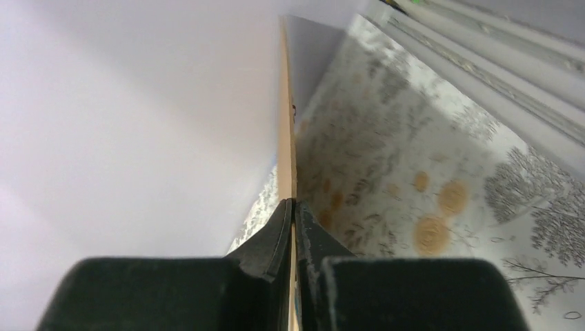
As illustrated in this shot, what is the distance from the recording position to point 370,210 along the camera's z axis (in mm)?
353

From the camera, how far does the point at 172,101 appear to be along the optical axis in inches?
20.61

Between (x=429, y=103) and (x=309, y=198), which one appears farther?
(x=309, y=198)

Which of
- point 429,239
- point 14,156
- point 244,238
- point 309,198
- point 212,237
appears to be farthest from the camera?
point 212,237

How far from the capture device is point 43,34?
0.42m

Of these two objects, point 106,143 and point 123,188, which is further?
point 123,188

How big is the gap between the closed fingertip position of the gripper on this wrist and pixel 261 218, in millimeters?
527

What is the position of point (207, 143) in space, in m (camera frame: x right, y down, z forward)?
(-0.175, -0.051, 0.593)

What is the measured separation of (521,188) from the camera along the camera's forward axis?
0.22m

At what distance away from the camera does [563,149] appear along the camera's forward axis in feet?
0.65

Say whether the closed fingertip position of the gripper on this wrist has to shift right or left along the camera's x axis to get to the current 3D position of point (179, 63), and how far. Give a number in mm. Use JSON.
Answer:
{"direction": "left", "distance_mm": 189}

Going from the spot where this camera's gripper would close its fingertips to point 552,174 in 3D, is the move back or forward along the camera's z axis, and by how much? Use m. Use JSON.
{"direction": "forward", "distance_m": 0.051}

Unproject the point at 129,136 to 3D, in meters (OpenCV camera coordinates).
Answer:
(-0.307, -0.061, 0.548)

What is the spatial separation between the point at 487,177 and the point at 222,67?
42.4 centimetres

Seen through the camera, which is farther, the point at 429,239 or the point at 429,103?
the point at 429,103

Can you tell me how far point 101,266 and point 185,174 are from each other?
0.63 metres

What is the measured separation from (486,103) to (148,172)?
58.7 cm

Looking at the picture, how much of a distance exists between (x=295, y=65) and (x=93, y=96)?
0.34 meters

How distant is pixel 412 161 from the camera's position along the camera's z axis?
12.35 inches

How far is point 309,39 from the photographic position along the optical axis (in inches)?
19.87

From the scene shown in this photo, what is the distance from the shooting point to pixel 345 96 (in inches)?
18.01

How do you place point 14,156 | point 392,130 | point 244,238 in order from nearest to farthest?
point 392,130
point 14,156
point 244,238

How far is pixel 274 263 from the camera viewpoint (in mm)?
73

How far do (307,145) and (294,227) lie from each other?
434mm

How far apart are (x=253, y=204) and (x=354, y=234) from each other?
0.40 m

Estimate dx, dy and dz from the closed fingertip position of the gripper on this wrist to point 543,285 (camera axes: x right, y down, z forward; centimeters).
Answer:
(16.3, 5.7, 4.3)

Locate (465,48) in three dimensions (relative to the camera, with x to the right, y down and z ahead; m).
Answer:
(0.167, -0.118, 0.290)
